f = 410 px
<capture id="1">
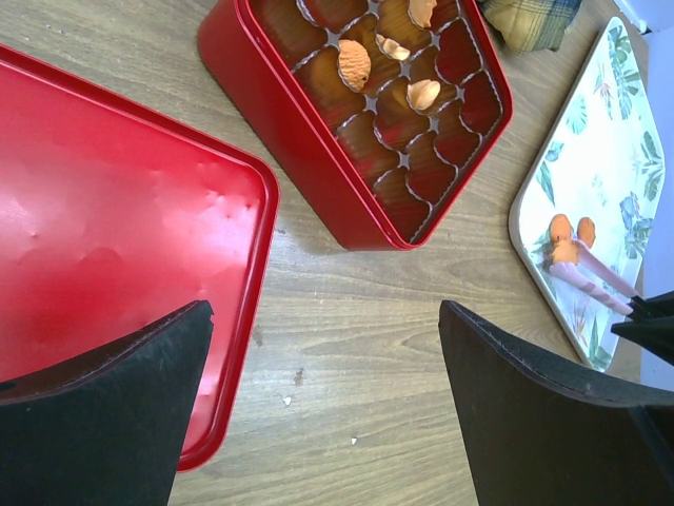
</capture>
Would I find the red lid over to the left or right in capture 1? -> left
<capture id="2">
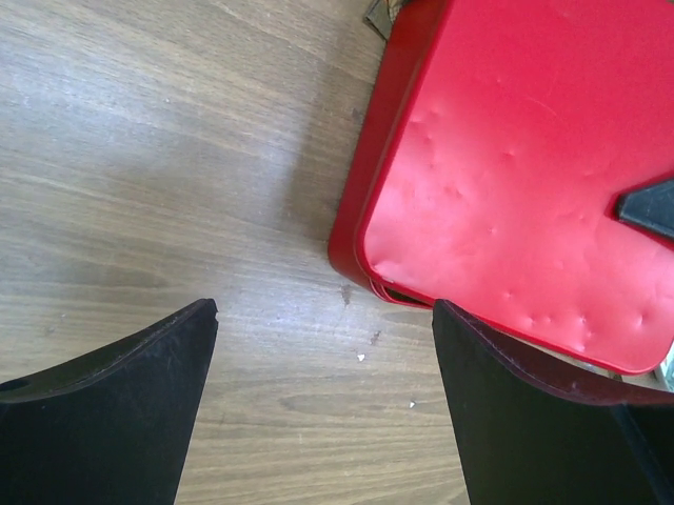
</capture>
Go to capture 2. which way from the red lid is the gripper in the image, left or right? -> left
